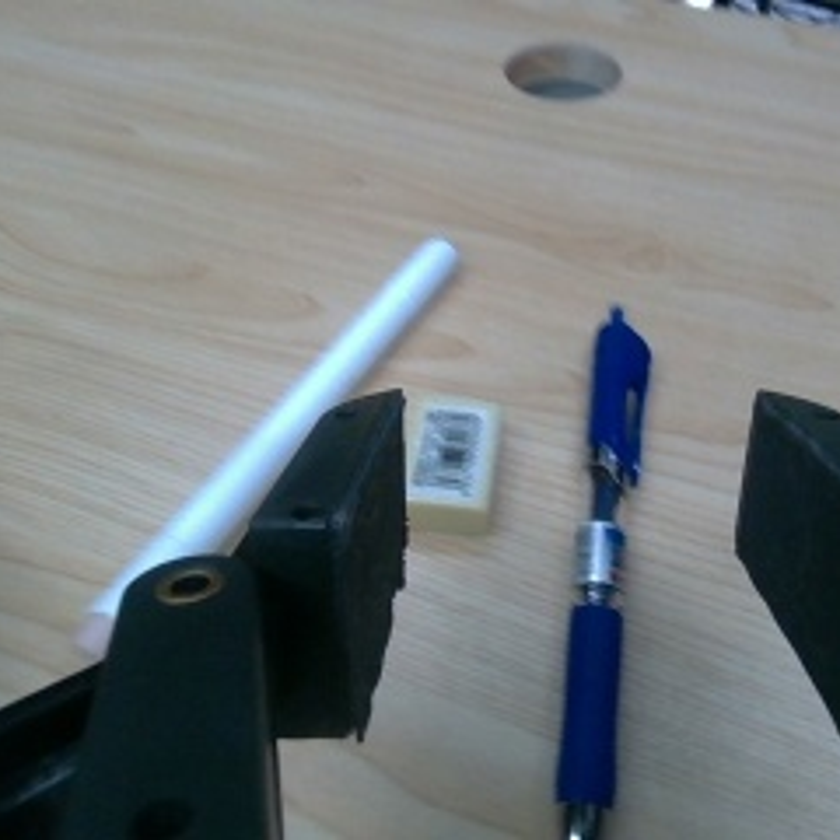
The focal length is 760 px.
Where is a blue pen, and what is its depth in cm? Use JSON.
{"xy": [600, 558], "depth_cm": 16.8}
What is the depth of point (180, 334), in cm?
22.4
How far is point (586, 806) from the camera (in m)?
0.139
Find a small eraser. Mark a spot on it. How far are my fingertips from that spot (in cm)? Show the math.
Where the fingertips would meet: at (559, 463), depth ≈ 11.2 cm
Small eraser: at (453, 460), depth ≈ 18.1 cm
Ahead = object depth - fingertip depth = 18.1 - 11.2 = 6.9 cm
Right of the fingertips ≈ -2.0 cm
Down from the fingertips ≈ 0.3 cm
Distance = √(ahead² + right² + down²) = √(6.9² + (-2.0)² + 0.3²) = 7.2 cm
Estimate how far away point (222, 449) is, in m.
0.199
